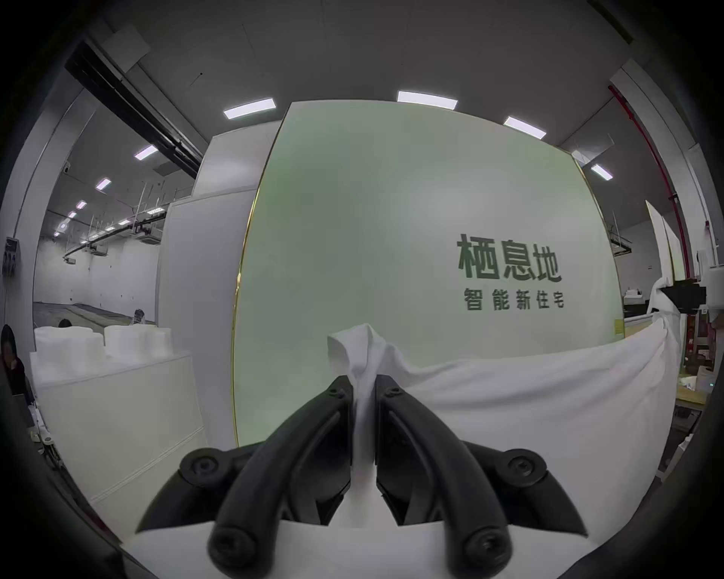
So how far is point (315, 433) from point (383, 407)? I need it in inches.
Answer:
1.2
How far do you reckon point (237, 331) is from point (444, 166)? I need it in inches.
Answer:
21.4
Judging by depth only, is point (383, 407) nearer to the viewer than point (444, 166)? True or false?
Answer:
True.
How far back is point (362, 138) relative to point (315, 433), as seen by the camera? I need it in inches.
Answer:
14.3
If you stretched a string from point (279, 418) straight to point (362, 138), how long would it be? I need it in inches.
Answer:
23.4
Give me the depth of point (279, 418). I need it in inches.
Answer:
11.1
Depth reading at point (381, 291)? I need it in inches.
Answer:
13.6
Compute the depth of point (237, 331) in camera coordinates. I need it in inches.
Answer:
12.1
